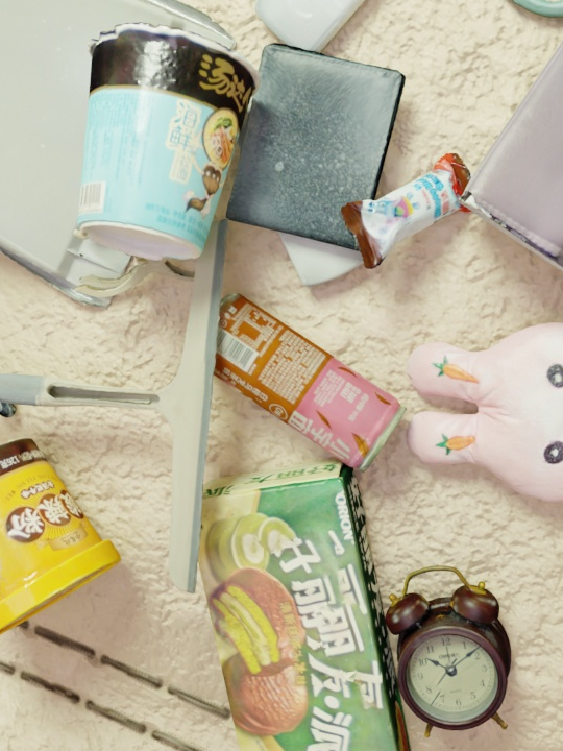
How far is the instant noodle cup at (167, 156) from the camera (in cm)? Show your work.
Opposite edges: (162, 26), (162, 259)
Physical size across the line of sight ≈ 14.6 cm
Apparent size = 259 − 26 = 233 px
Focal length ≈ 960 px
Depth = focal length × physical size / apparent size = 960 × 14.6 / 233 = 60.2 cm
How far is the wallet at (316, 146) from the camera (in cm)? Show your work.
Opposite edges: (335, 58), (292, 235)
Physical size across the line of sight ≈ 12.1 cm
Apparent size = √((335 − 292)² + (235 − 58)²) = 182 px
Depth = focal length × physical size / apparent size = 960 × 12.1 / 182 = 63.8 cm
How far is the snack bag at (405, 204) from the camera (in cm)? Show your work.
Opposite edges: (352, 234), (470, 174)
Physical size across the line of sight ≈ 8.6 cm
Apparent size = √((470 − 352)² + (234 − 174)²) = 132 px
Depth = focal length × physical size / apparent size = 960 × 8.6 / 132 = 62.5 cm
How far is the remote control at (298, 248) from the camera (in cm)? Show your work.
Opposite edges: (252, 109), (355, 269)
Physical size across the line of sight ≈ 13.1 cm
Apparent size = √((355 − 252)² + (269 − 109)²) = 190 px
Depth = focal length × physical size / apparent size = 960 × 13.1 / 190 = 66.2 cm
